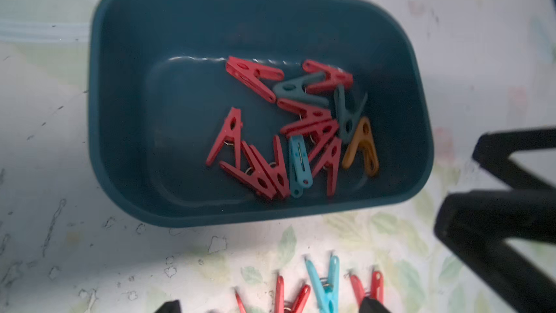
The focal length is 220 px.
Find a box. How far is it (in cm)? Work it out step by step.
Location: (123, 112)
Edges: (88, 98), (424, 98)
Span in the image = 424 − 88 = 336 px
Physical span ≈ 24.1 cm
Distance from the camera = focal length × physical span ÷ span in the image = 220 × 24.1 ÷ 336 = 15.8 cm
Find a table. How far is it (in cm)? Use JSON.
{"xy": [65, 240], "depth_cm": 16.7}
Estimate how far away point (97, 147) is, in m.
0.123
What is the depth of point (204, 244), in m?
0.189
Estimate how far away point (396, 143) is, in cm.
20.5
